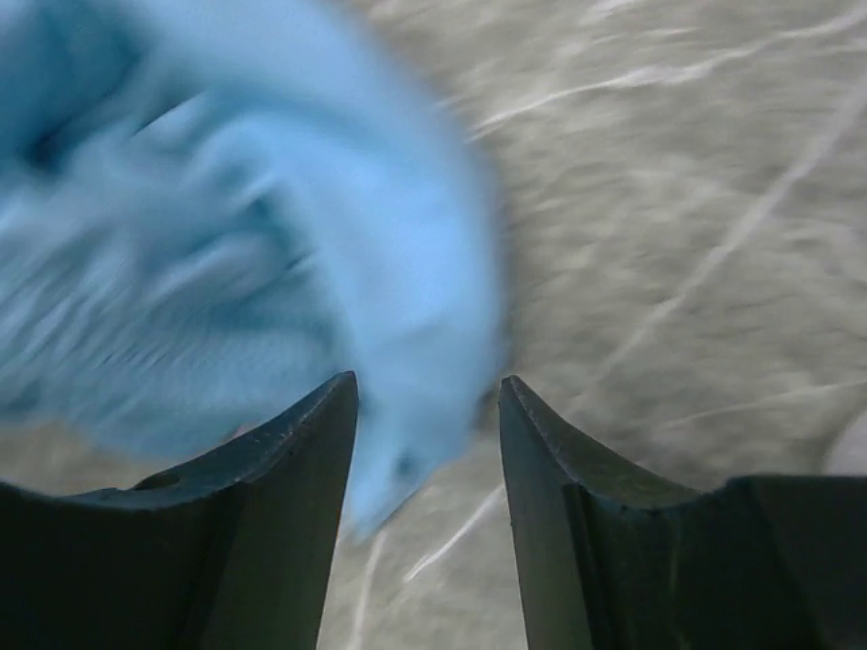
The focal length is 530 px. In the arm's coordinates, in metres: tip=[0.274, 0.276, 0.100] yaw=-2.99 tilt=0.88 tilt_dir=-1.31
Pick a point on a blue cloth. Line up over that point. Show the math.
Blue cloth: pixel (248, 213)
Spot straight below the gripper: (447, 372)
Gap right in the image ≈ -0.072 m
Gap up in the image ≈ 0.059 m
Image right, in the arm's axes = (cos(yaw), sin(yaw)) = (cos(-2.99), sin(-2.99)) = (-0.989, -0.151)
Image up, in the arm's axes = (-sin(yaw), cos(yaw)) = (0.151, -0.989)
Move = gap right * image right + gap up * image up = -0.072 * (-0.989, -0.151) + 0.059 * (0.151, -0.989) = (0.080, -0.047) m
New position = tip + move = (0.274, 0.276) + (0.080, -0.047) = (0.354, 0.229) m
Distance to move = sqrt(0.080^2 + (-0.047)^2) = 0.093 m
Lined up to begin with (within 0.02 m)? 0.093 >= 0.02, so no
